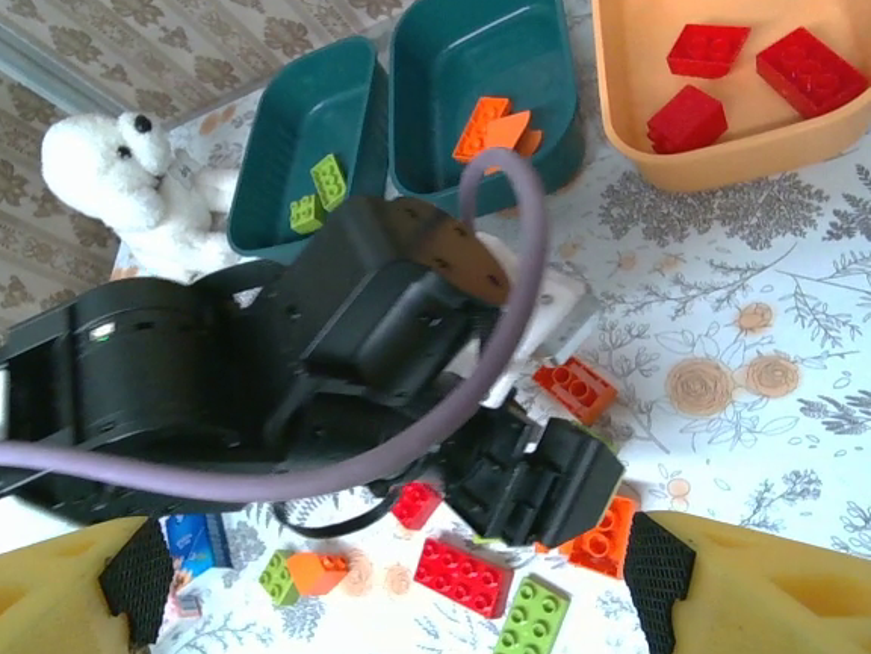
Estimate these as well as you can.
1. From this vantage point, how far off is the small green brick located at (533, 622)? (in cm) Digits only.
37.4
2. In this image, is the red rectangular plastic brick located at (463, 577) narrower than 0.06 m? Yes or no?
yes
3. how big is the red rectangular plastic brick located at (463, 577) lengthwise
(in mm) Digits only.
66
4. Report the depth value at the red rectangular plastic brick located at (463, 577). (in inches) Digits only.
15.8
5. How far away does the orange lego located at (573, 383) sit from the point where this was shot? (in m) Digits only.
0.400
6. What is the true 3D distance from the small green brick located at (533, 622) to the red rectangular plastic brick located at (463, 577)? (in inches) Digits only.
2.1
